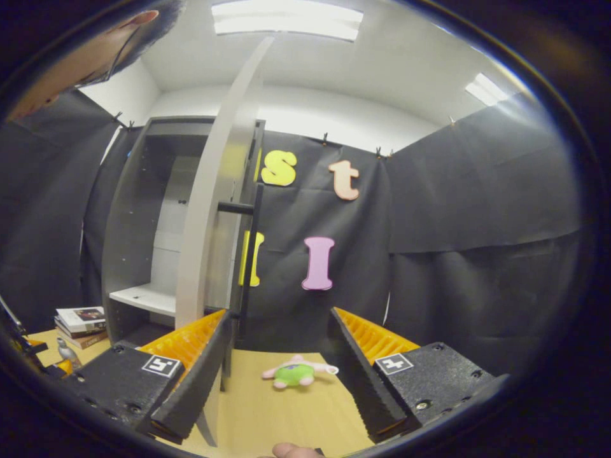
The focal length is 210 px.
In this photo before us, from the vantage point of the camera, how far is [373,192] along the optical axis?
1261mm

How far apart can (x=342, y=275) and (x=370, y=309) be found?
27.7 centimetres

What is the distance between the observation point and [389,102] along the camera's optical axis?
1615 mm

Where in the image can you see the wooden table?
[279, 413]

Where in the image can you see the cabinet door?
[212, 203]

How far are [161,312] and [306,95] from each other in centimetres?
202.7

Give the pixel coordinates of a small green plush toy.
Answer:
[298,372]

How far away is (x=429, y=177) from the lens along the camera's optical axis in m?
0.916

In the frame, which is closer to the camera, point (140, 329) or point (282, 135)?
point (140, 329)

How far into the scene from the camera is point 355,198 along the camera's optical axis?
1.232m

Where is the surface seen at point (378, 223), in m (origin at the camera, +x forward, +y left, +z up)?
(1.183, -0.442, 0.038)

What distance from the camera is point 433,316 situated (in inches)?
28.40

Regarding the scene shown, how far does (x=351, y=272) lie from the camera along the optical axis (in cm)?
108.7

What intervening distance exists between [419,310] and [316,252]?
0.645 meters

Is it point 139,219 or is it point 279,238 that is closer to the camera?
point 139,219

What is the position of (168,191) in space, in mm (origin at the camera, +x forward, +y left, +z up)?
(702, 560, 183)

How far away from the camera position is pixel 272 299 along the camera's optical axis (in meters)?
0.991

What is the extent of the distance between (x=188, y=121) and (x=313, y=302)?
1093 millimetres

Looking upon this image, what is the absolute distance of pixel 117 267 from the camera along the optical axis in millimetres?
415

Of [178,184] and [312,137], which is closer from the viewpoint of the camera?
[178,184]
